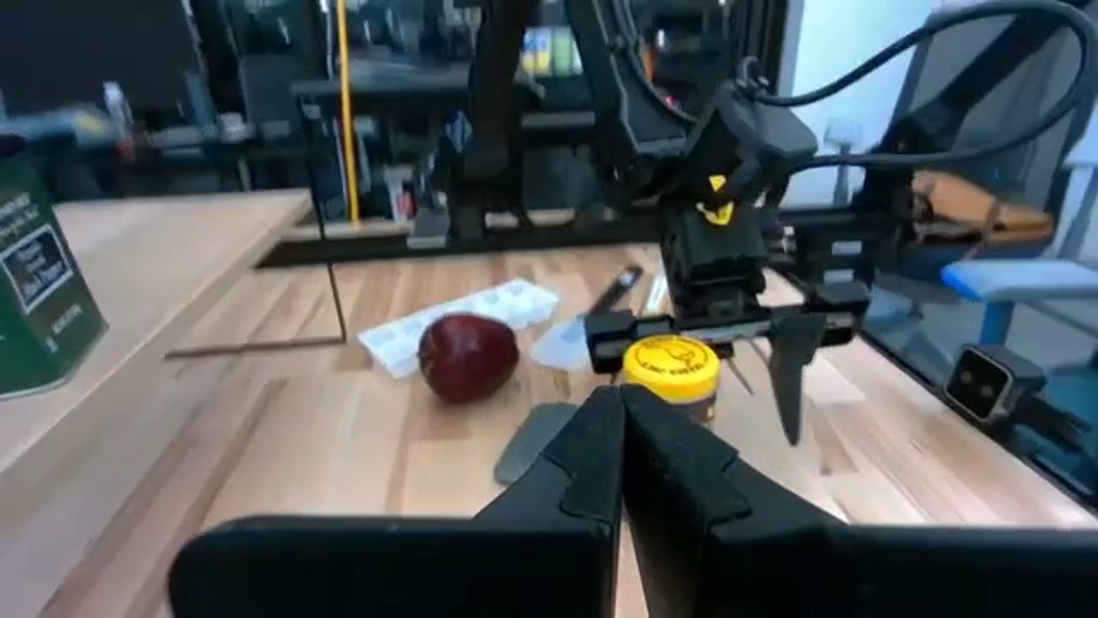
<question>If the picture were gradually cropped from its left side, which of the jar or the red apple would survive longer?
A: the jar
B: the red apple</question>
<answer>A</answer>
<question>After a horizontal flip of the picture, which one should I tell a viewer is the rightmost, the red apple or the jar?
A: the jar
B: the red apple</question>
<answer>B</answer>
